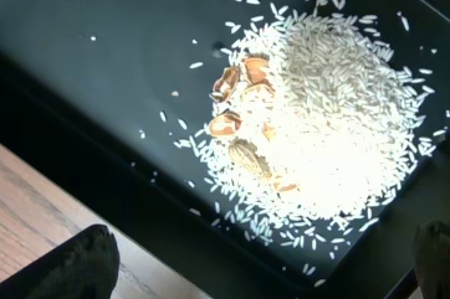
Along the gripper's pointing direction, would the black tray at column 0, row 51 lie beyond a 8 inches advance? No
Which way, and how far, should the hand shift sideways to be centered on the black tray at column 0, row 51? Just about 147 millimeters to the left.
